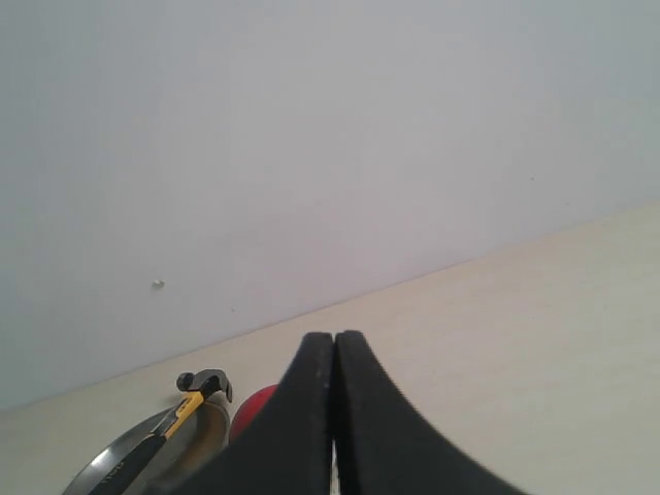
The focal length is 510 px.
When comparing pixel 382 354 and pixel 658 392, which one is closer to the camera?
pixel 658 392

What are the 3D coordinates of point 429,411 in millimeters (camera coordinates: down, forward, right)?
(162, 452, 89)

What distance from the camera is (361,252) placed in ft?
2.328

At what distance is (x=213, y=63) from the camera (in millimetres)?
623

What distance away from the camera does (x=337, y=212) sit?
0.689 m

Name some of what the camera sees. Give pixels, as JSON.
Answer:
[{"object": "button", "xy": [252, 403]}]

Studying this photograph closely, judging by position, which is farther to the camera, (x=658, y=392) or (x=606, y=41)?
(x=606, y=41)

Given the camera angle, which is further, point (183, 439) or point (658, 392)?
point (183, 439)

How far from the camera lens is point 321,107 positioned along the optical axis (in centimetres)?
63.6

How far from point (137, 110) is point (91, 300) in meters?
0.303

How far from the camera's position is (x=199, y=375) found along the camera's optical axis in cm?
61.4

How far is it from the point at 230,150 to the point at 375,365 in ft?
1.961

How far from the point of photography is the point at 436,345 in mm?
540

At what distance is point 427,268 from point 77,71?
20.48 inches

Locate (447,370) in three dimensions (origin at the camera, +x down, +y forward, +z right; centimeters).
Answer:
(13.7, 49.5, 11.5)

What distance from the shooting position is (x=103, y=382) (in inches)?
31.92

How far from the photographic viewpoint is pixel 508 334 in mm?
510

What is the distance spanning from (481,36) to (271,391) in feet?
1.491
